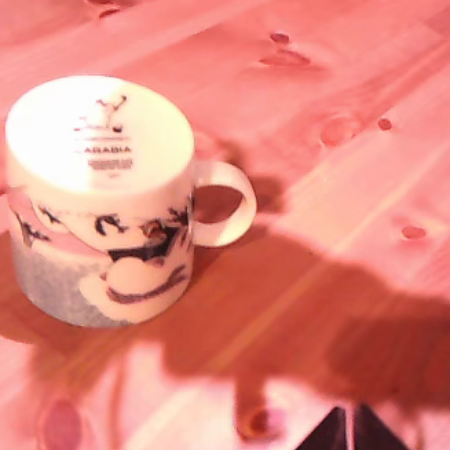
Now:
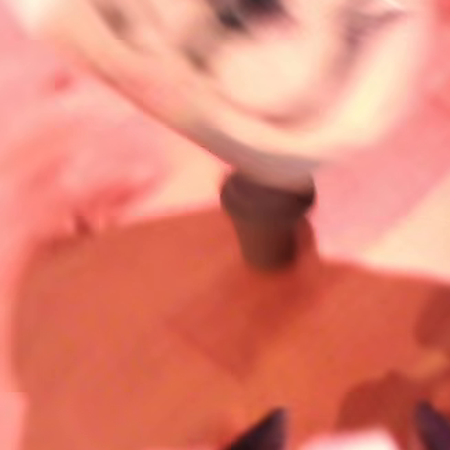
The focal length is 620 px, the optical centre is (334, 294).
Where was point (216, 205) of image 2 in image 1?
hidden
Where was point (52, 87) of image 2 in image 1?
out of view
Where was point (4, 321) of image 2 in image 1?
out of view
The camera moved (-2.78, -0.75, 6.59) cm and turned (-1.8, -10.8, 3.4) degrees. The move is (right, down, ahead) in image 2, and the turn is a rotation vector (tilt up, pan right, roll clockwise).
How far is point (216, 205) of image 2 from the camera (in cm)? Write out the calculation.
In image 1: hidden, so can't triangulate
Depth by eye ≈ 27.8 cm
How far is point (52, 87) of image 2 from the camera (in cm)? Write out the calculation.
In image 1: out of view, so can't triangulate
Depth by eye ≈ 31.8 cm
